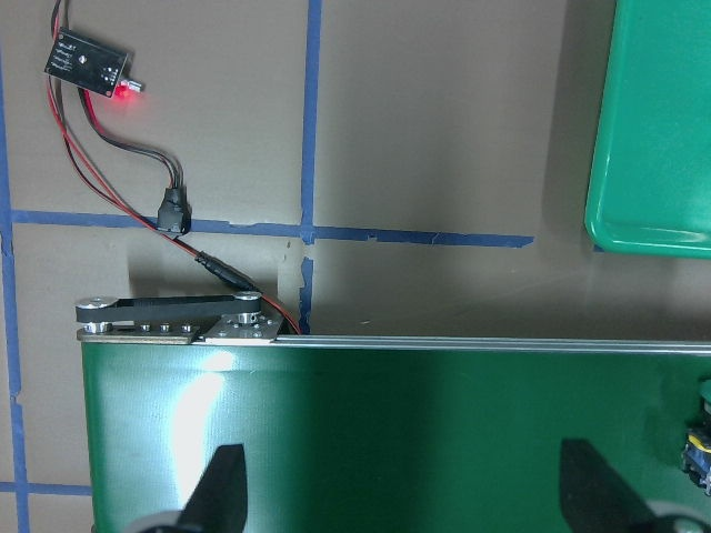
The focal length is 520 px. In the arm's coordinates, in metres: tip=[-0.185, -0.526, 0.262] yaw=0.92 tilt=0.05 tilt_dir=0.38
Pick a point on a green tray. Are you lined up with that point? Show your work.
Green tray: at (650, 180)
Going straight down, the gripper lands at: (362, 293)
Offset right in the image ≈ 0.235 m
Offset up in the image ≈ 0.088 m
Image right, in the arm's axes = (cos(yaw), sin(yaw)) = (cos(0.92), sin(0.92)) = (0.606, 0.796)
Image up, in the arm's axes = (-sin(yaw), cos(yaw)) = (-0.796, 0.606)
Move = offset right · image right + offset up · image up = 0.235 · (0.606, 0.796) + 0.088 · (-0.796, 0.606) = (0.072, 0.240) m
New position = tip + move = (-0.185, -0.526) + (0.072, 0.240) = (-0.113, -0.286) m
Length of the move = √(0.072² + 0.240²) = 0.251 m
Lined up (within 0.02 m)? 0.251 ≥ 0.02, so no
